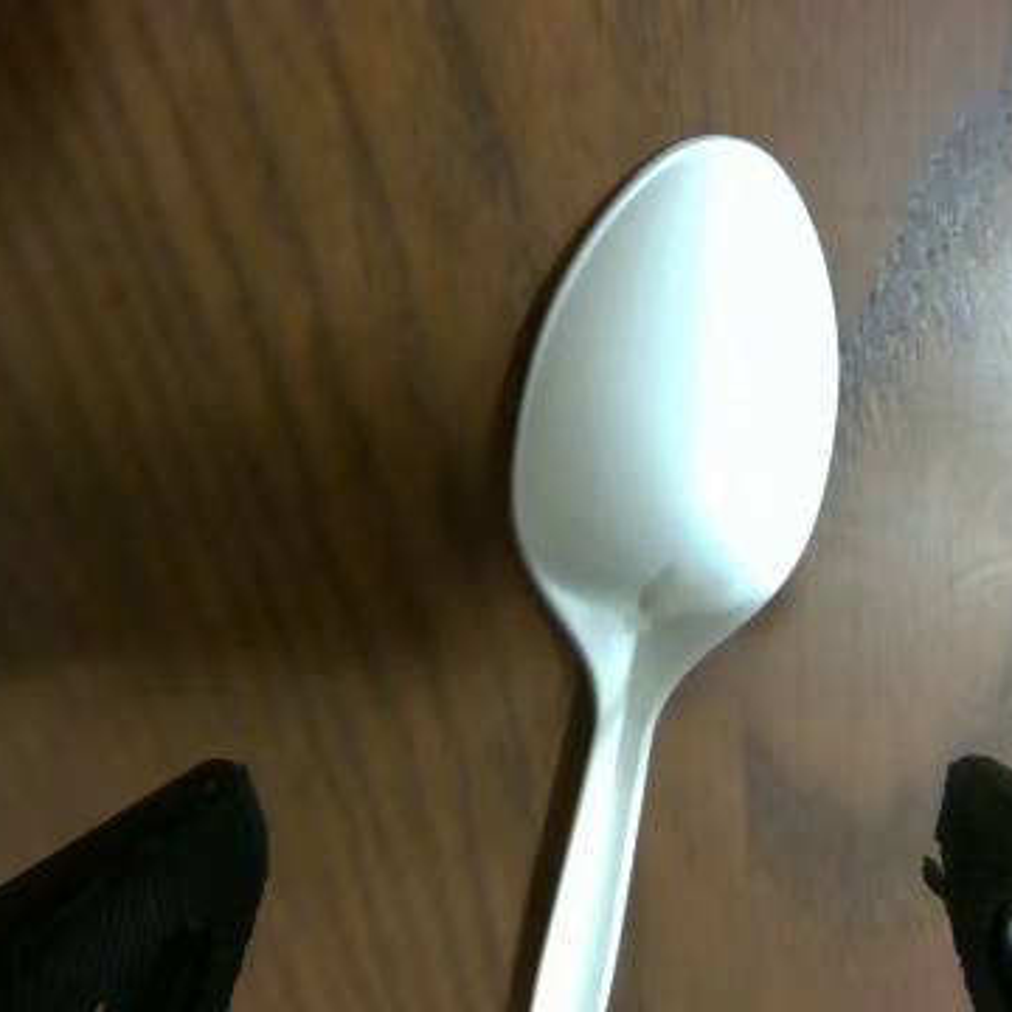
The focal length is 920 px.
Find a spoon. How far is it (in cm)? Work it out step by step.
Pixel: (678, 411)
Endpoints: (526, 561), (775, 592)
Apparent span = sqrt((775 - 526)**2 + (592 - 561)**2) = 251 px
Actual span ~ 3.1 cm
Depth = focal length * actual span / apparent span = 920 * 3.1 / 251 = 11.4 cm
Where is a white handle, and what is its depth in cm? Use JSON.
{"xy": [583, 937], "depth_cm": 13.9}
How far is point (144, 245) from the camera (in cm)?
10.2
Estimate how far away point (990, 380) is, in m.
0.109
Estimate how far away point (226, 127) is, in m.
0.097
